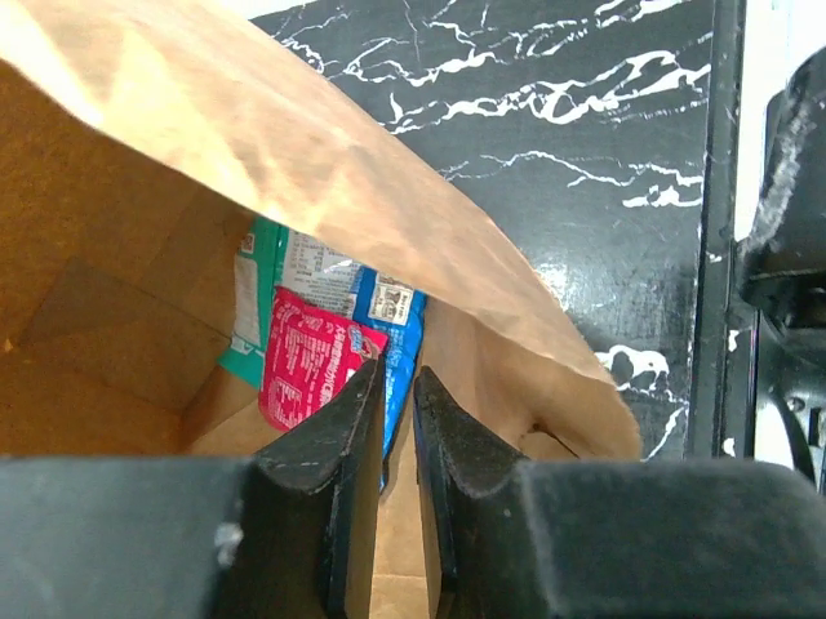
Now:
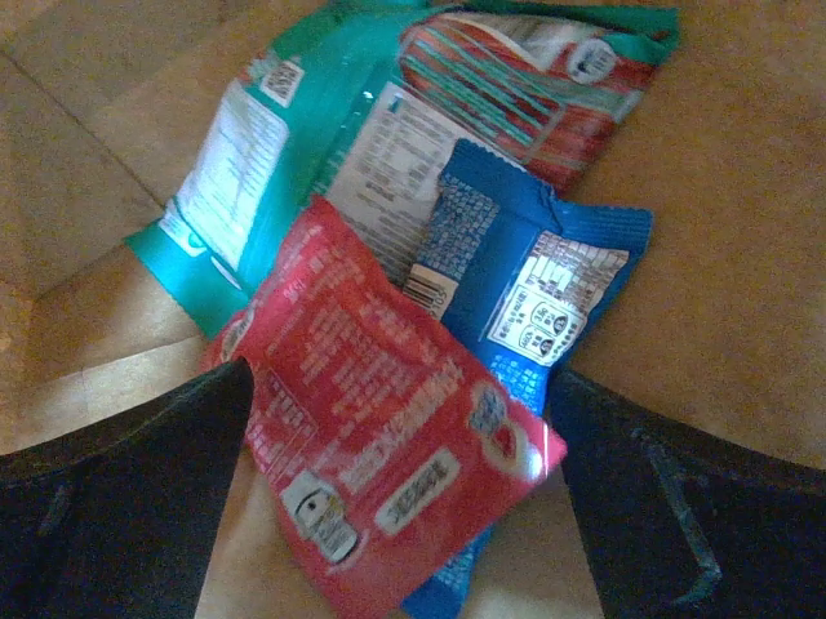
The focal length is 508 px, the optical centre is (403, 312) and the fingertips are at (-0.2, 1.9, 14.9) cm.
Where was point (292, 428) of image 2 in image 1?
[292, 400]
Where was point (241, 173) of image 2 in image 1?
[249, 295]
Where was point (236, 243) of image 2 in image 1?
[256, 331]
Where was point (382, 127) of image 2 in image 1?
[295, 242]
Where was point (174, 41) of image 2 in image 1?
[208, 252]
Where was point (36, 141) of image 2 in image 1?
[161, 326]
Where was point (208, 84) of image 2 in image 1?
[227, 265]
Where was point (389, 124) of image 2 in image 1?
[297, 240]
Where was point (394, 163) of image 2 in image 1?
[305, 256]
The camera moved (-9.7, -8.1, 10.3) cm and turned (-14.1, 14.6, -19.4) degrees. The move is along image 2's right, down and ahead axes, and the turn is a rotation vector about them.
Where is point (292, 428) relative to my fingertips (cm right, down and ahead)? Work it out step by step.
Match in image 1: (292, 400)
Lens distortion: small
Corrected for the turn = (292, 400) rotated by (14.1, -14.6, 19.4) degrees = (143, 209)
Shift in y = 209 - 428 = -219 px
Pixels from centre = 209 - 312 = -103 px
Depth = (focal length × move down - pixels from centre × move ahead) / shift = (508 × (-8.1) - (-103) × 10.3) / (-219) = (-4114.8 - (-1060.9)) / (-219) = -3053.9 / (-219) = 13.9 cm
Right of the camera = (x - centre x) × depth / focal length = (292 - 403) × 13.9 / 508 = -3.0 cm
Down from the camera = (y - centre y) × depth / focal length = (428 - 312) × 13.9 / 508 = 3.2 cm
From the fingertips = (right, down, depth) - fingertips = (-3.0, 3.2, 13.9) - (-0.2, 1.9, 14.9) = (-2.8, 1.3, -1.0) cm
Is that point where the fingertips would close? maybe
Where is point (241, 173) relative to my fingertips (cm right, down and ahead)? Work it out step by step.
Match in image 1: (249, 295)
Lens distortion: small
Corrected for the turn = (249, 295) rotated by (14.1, -14.6, 19.4) degrees = (122, 73)
Shift in x = 122 - 241 = -119 px
Pixels from centre = 122 - 403 = -281 px
Depth = (focal length × move right - pixels from centre × move ahead) / shift = (508 × (-9.7) - (-281) × 10.3) / (-119) = (-4927.6 - (-2894.3)) / (-119) = -2033.3 / (-119) = 17.1 cm
Right of the camera = (x - centre x) × depth / focal length = (241 - 403) × 17.1 / 508 = -5.5 cm
Down from the camera = (y - centre y) × depth / focal length = (173 - 312) × 17.1 / 508 = -4.7 cm
From the fingertips = (right, down, depth) - fingertips = (-5.5, -4.7, 17.1) - (-0.2, 1.9, 14.9) = (-5.3, -6.6, 2.2) cm
Is that point where the fingertips would close? no
